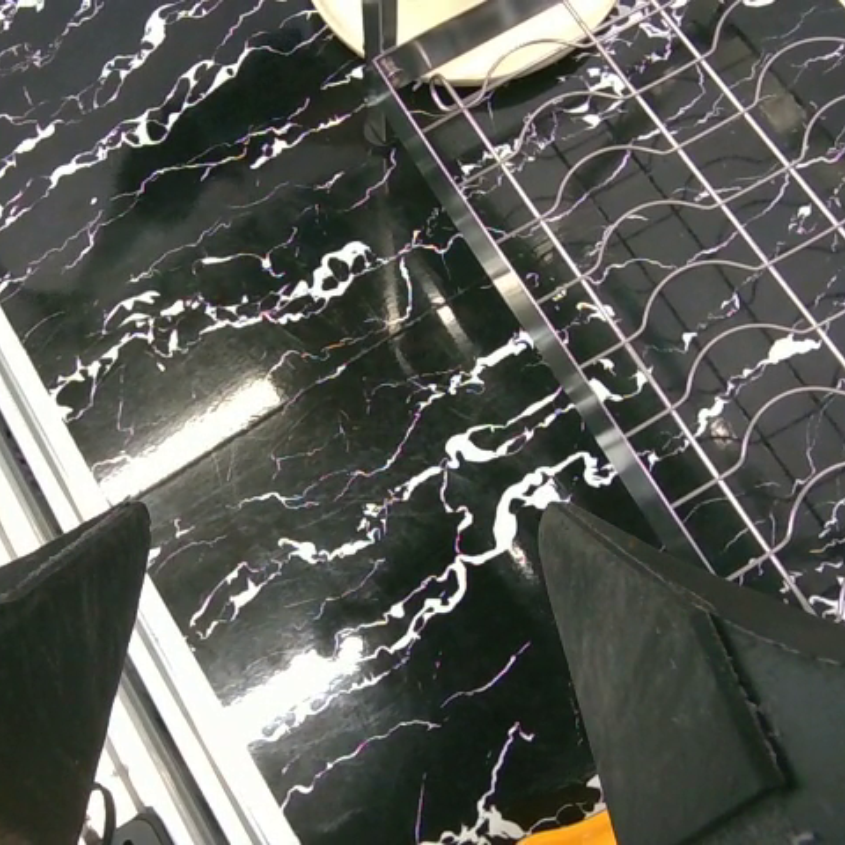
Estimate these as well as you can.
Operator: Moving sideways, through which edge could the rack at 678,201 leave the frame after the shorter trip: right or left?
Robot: Right
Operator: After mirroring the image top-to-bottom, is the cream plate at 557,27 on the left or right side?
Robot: Right
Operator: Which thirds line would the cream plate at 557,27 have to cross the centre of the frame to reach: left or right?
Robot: Left
